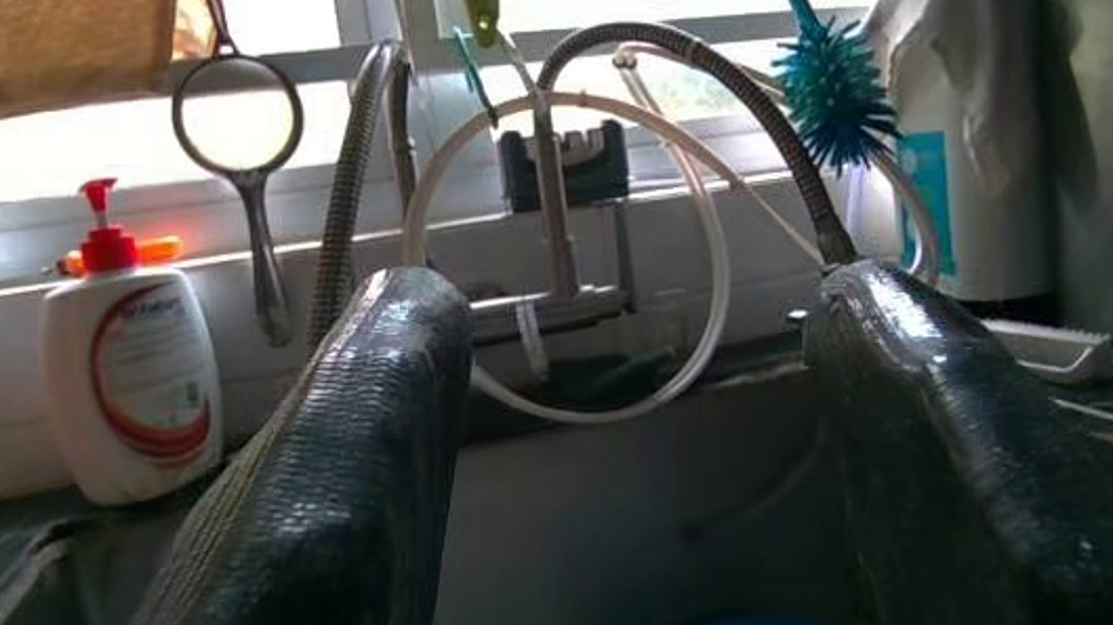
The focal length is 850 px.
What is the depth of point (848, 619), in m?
0.63
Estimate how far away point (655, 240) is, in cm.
60.9
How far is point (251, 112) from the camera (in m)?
0.55
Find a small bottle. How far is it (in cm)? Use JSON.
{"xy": [129, 365], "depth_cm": 47.4}
